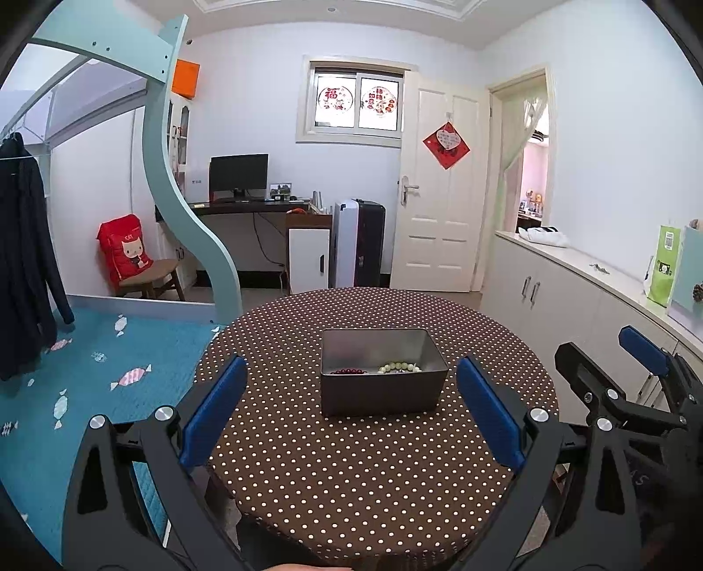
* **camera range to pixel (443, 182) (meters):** 2.12
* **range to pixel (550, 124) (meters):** 1.19
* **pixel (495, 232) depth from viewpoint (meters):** 1.33
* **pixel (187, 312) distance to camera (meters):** 0.88
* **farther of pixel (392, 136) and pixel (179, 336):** pixel (392, 136)
